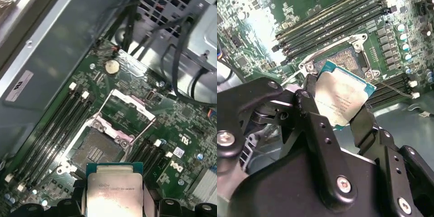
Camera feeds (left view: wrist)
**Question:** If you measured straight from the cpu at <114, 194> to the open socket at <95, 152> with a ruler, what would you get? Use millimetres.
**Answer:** 128

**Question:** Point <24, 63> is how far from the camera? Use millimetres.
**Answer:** 127

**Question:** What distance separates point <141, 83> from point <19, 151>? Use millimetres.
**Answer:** 198

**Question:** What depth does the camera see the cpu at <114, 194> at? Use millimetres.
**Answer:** 143

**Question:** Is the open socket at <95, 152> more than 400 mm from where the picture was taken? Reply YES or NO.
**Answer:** NO

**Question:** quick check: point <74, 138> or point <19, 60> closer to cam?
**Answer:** point <19, 60>

